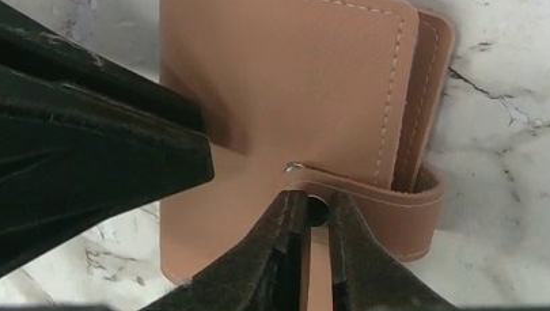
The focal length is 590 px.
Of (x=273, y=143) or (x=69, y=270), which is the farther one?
(x=69, y=270)

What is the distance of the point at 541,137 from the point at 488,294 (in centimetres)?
5.1

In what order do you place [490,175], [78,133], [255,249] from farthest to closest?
[490,175], [78,133], [255,249]

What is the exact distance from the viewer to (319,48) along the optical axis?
0.14 m

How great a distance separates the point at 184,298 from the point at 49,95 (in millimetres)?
61

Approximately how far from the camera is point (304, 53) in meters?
0.14

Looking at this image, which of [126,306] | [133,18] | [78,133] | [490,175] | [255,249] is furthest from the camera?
[126,306]

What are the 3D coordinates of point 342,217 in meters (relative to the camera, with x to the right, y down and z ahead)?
(0.014, 0.013, 0.121)

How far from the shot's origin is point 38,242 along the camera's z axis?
144 mm

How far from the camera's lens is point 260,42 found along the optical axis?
146 mm

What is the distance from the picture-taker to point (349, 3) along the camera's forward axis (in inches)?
5.17

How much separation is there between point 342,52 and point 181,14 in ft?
0.15

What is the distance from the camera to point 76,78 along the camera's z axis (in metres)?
0.14

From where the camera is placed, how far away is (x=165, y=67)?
165 millimetres

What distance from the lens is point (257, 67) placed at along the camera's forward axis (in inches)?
5.90

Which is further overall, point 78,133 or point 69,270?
point 69,270

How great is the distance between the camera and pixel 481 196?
153 millimetres

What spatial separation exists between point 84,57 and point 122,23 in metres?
0.05

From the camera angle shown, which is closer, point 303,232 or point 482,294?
point 303,232

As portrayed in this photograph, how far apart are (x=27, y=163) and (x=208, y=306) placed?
0.07 metres

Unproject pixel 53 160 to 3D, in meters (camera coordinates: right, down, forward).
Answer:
(-0.047, 0.001, 0.132)

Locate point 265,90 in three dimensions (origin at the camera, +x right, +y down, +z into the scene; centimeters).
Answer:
(-0.2, -1.7, 15.1)
